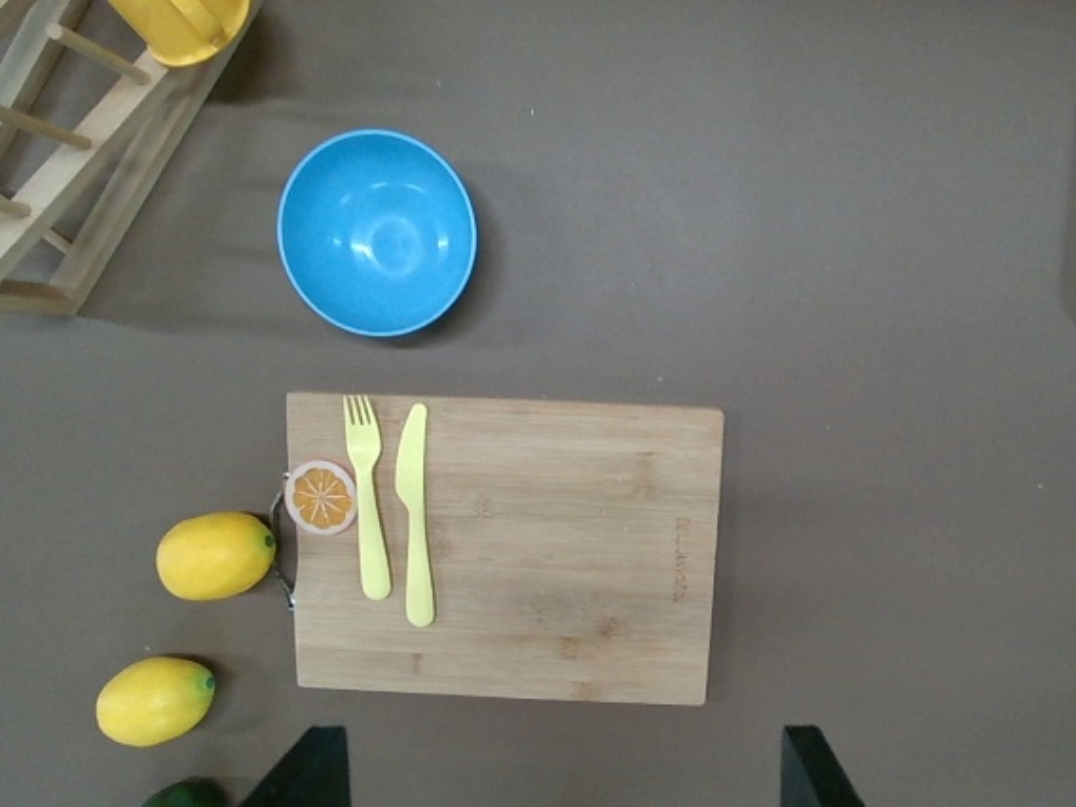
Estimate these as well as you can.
Judged by actual dimensions rather than image size, the smaller of the wooden cutting board at x=572, y=511 and the orange at x=317, y=494 is the orange.
Measured against the wooden cutting board at x=572, y=511, the orange at x=317, y=494 falls to the left in the image.
